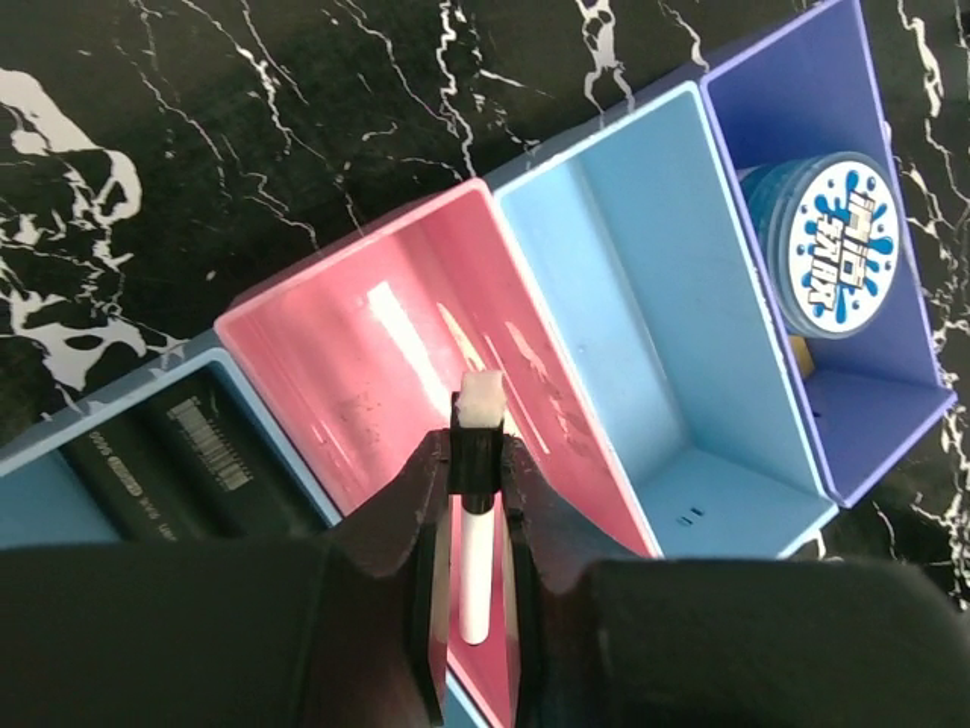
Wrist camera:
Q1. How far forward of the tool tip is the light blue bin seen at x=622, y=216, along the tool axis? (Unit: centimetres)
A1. 11.6 cm from the fingertips.

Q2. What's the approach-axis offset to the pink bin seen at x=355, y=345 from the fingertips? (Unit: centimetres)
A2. 6.3 cm from the fingertips.

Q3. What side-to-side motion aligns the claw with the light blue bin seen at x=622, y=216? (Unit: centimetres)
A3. From here, 5.5 cm right.

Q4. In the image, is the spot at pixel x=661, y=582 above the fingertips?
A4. No.

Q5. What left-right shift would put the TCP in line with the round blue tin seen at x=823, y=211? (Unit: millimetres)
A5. My estimate is 115 mm right.

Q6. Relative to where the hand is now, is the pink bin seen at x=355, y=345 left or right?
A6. Looks like left.

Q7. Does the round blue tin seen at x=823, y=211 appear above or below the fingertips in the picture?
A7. In the picture, the round blue tin seen at x=823, y=211 is above the fingertips.

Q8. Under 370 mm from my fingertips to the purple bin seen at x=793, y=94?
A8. yes

